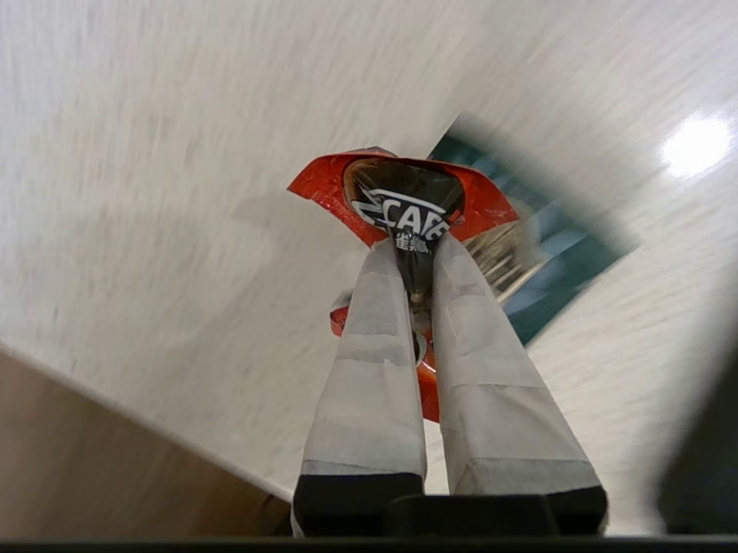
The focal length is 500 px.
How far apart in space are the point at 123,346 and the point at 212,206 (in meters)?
0.074

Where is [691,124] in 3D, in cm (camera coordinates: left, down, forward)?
(-11.9, -5.7, 18.4)

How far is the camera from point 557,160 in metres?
0.188

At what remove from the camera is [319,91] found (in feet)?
0.634

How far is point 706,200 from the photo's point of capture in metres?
0.186

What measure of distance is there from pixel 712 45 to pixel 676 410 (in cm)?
13.8

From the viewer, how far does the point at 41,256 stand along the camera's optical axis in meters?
0.216

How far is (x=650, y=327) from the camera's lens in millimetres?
194

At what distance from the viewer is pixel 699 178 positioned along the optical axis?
186mm

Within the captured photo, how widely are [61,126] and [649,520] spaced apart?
0.294 meters

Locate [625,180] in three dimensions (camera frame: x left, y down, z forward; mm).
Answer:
(-97, -36, 188)

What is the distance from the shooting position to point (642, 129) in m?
0.186

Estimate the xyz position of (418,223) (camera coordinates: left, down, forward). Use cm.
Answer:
(-1.2, -1.3, 12.6)

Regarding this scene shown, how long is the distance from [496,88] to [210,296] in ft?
0.460

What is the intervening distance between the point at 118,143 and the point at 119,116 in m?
0.011

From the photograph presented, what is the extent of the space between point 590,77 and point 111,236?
0.201 metres

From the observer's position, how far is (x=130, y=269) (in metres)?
0.212

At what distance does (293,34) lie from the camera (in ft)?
0.630
